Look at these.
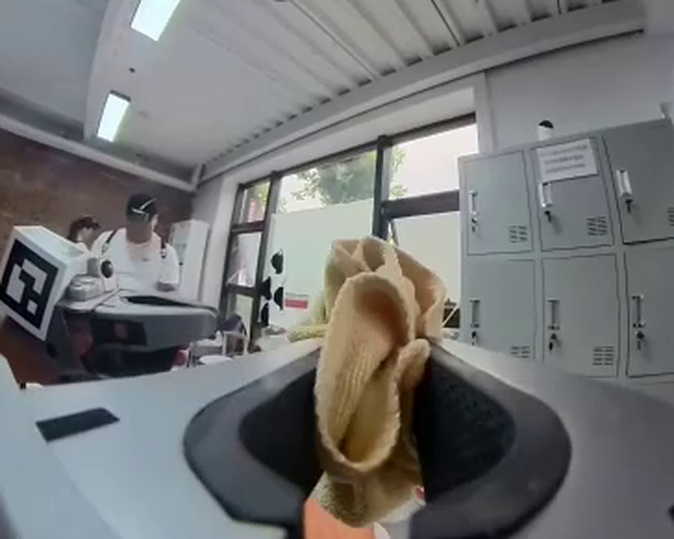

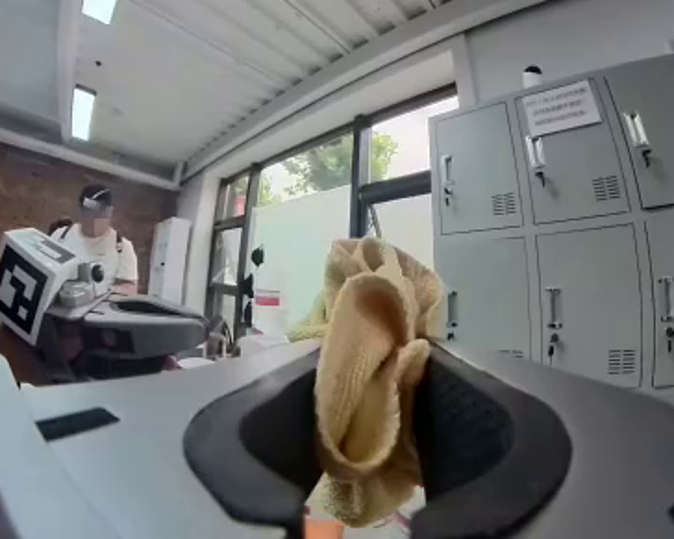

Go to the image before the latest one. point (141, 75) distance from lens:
208 cm
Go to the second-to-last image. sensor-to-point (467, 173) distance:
109 cm
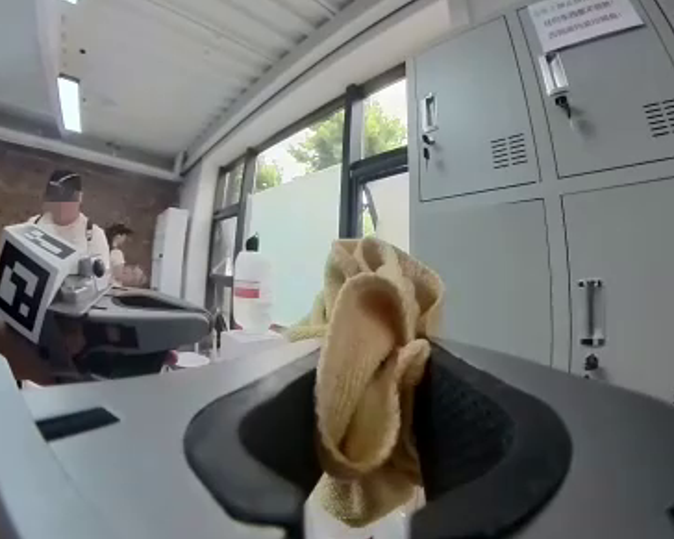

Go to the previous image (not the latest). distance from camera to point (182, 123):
295 cm
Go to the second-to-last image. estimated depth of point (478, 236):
77 cm
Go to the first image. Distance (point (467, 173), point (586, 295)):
69 cm
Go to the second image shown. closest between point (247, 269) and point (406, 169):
point (406, 169)
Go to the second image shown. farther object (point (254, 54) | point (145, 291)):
point (145, 291)
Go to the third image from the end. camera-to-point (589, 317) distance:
74 cm
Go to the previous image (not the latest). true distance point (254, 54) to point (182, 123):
167 cm
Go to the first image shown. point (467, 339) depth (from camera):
105 cm
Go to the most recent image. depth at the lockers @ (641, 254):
28 cm
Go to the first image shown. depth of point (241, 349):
303 cm
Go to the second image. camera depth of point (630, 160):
45 cm
